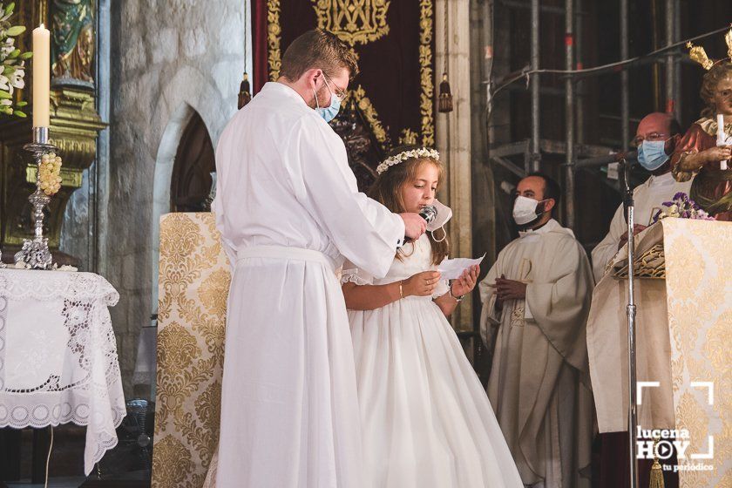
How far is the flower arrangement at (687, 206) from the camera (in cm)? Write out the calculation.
Endpoints: (653, 219), (715, 218)
Physical size ≈ 25.8 cm
Size in the image = √((715 - 653)² + (219 - 218)²) = 62 px
Focal length ≈ 910 px
Depth = focal length × physical size / size in the image = 910 × 25.8 / 62 = 378.7 cm
